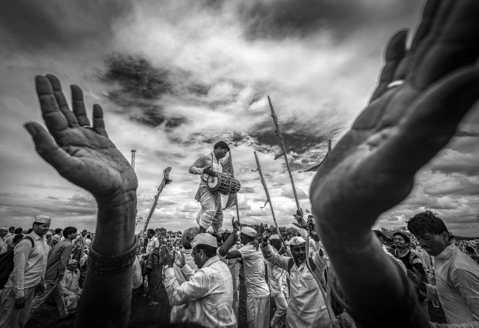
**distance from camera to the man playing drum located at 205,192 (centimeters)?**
473.9 centimeters from the camera.

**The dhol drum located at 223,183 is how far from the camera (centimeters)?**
Estimated at 459.3 centimeters.

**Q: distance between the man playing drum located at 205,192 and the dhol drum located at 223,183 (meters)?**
The distance is about 0.386 meters.

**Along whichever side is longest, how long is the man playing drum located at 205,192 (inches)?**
59.9 inches end to end.

